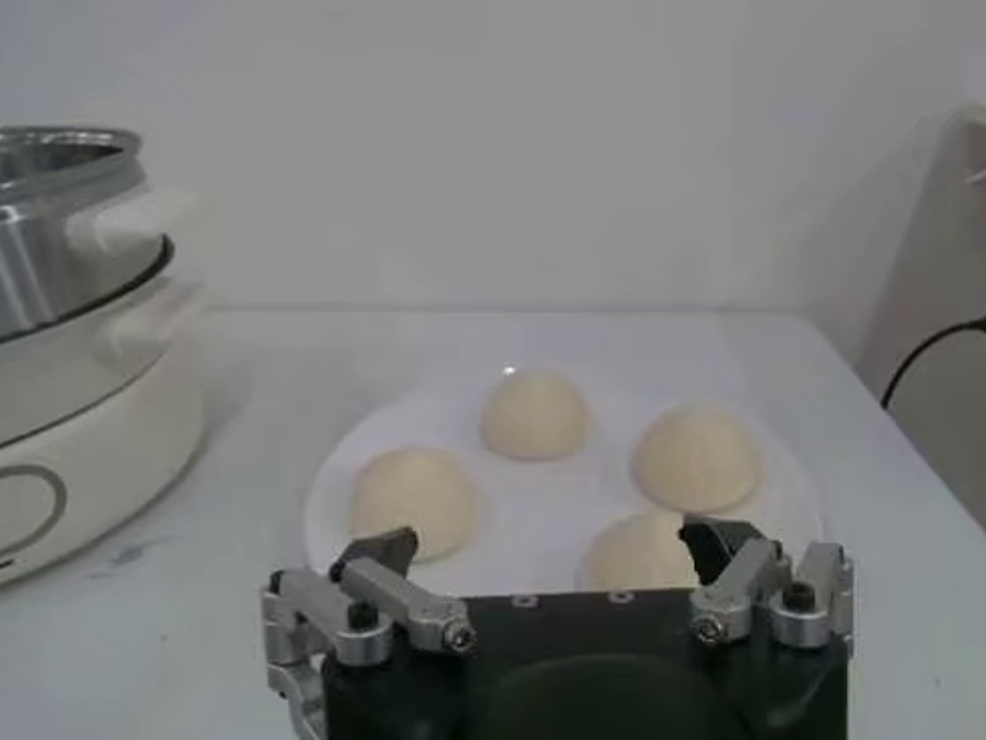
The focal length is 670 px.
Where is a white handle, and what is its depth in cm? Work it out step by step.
Pixel: (135, 338)
Edges: (105, 361), (201, 287)
Span in pixels = sqrt((201 - 105)^2 + (361 - 287)^2) = 121 px
Actual span: about 7.7 cm
Depth = focal length * actual span / span in pixels = 670 * 7.7 / 121 = 42.6 cm
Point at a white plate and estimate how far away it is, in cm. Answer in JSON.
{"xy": [552, 501], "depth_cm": 44.6}
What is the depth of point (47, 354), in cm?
37.1
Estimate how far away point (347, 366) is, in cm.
62.9
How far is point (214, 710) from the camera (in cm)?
31.5
